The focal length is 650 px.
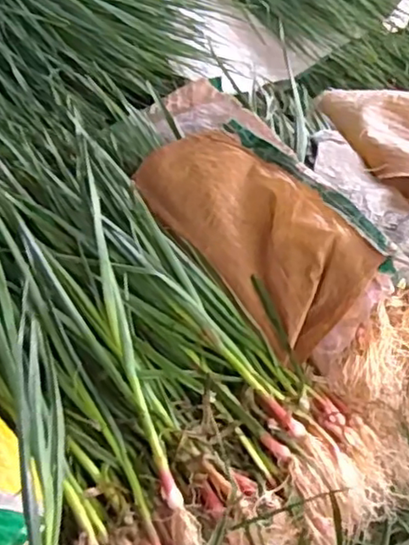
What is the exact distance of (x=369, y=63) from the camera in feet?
4.764

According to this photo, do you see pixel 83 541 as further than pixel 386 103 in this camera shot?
No

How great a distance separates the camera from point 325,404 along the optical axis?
2.395 feet

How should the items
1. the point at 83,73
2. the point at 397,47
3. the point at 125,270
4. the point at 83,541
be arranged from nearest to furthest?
the point at 83,541 < the point at 125,270 < the point at 83,73 < the point at 397,47

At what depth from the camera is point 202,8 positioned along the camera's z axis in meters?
1.308

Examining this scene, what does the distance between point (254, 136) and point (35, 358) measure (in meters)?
0.421

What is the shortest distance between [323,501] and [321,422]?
8.5cm

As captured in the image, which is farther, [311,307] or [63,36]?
[63,36]

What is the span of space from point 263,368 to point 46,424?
0.857 ft

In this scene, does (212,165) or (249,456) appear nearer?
(249,456)

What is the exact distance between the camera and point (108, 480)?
2.152 ft

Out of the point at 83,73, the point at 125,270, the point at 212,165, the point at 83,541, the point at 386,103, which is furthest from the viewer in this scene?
the point at 83,73

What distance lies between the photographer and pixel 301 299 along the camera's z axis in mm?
757

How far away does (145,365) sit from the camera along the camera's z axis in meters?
0.708

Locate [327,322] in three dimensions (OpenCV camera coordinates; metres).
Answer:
(0.141, 0.057, 0.737)

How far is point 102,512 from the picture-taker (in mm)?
646

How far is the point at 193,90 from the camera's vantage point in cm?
104.4

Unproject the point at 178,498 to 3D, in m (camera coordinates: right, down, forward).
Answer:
(-0.024, 0.221, 0.646)

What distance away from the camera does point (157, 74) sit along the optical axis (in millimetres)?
1186

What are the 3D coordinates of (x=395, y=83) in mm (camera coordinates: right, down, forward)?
(462, -458, 1522)

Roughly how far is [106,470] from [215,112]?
1.792ft

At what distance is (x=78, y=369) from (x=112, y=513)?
0.489 feet

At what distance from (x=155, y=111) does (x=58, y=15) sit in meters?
0.360
